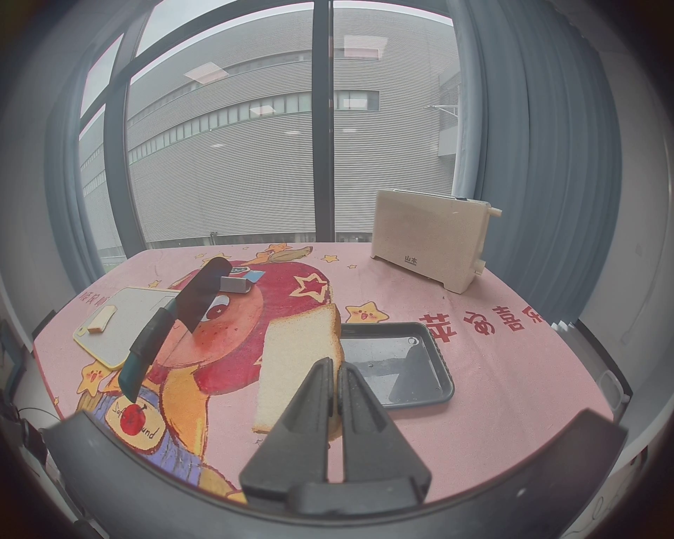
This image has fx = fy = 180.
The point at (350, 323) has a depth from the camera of 22.8 cm.
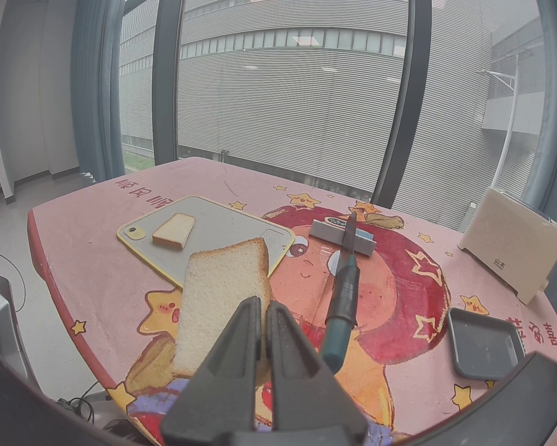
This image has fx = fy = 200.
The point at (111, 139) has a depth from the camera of 131.5 cm.
